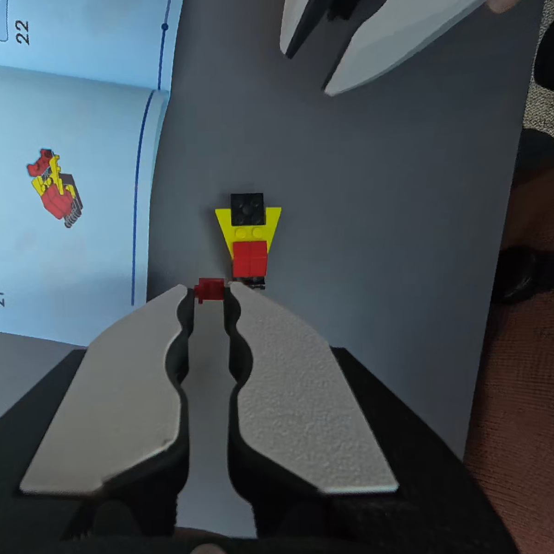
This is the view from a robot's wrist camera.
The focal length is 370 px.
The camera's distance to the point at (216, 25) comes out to 7.9 inches.
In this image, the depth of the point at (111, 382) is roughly 3.0 inches.
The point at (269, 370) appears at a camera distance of 3.4 inches.
